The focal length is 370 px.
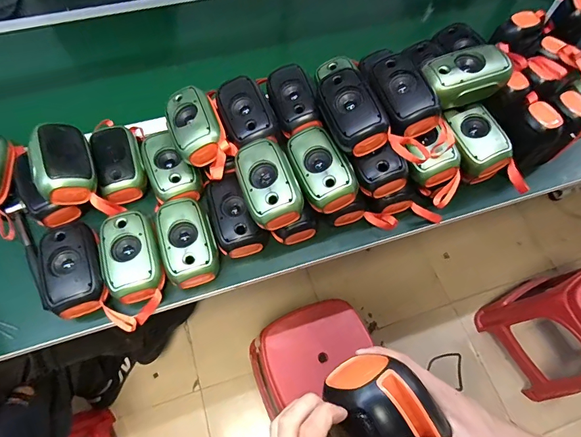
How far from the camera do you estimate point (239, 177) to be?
0.660m

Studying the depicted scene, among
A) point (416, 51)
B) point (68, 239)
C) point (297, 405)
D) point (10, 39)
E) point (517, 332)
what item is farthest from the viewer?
point (517, 332)

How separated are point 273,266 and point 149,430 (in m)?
0.912

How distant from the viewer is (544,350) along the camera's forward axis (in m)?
1.562

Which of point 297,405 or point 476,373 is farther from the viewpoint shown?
point 476,373

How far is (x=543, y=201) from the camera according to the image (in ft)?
6.621

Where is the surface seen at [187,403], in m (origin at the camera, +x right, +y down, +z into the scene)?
(-0.362, 0.649, 1.299)

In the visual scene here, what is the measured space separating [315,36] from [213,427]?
168.6 cm

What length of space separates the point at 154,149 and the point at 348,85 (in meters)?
0.399

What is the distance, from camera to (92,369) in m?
1.144

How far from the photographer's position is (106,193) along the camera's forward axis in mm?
709

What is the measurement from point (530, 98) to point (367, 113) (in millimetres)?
384

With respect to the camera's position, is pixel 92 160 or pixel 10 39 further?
pixel 10 39

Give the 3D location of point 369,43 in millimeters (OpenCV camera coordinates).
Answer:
(385, -855, 1810)

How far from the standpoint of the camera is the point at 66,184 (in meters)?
0.634

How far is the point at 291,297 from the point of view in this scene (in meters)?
1.470

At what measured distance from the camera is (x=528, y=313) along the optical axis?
133.2 cm

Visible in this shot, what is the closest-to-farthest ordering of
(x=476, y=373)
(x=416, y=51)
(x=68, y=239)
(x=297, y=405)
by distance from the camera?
1. (x=297, y=405)
2. (x=68, y=239)
3. (x=416, y=51)
4. (x=476, y=373)

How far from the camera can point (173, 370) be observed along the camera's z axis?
4.331 feet

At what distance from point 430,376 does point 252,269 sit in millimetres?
453

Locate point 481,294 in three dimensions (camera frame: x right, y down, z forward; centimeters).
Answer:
(85.1, 33.9, 164.7)

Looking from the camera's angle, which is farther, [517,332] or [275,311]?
[517,332]

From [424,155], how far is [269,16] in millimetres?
1051
